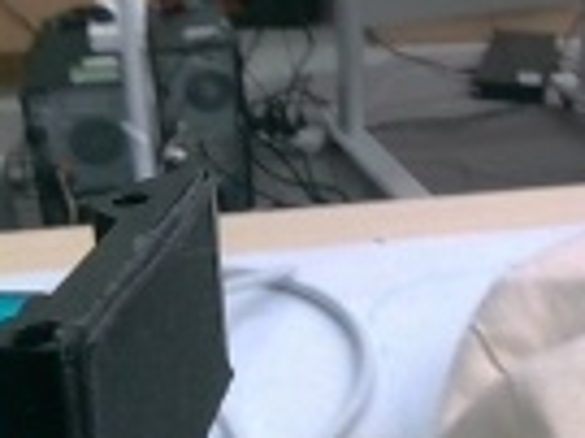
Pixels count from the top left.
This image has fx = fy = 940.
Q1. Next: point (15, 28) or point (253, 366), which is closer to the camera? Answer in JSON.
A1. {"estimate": "point (253, 366)"}

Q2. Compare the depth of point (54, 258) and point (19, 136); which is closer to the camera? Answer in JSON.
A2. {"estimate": "point (54, 258)"}

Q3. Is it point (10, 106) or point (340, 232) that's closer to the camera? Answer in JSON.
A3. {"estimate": "point (340, 232)"}

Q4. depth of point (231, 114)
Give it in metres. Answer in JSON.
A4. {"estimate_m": 1.71}

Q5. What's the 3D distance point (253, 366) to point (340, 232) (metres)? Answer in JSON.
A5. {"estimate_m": 0.14}

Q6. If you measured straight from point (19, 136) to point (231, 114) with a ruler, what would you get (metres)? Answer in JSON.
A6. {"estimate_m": 0.70}

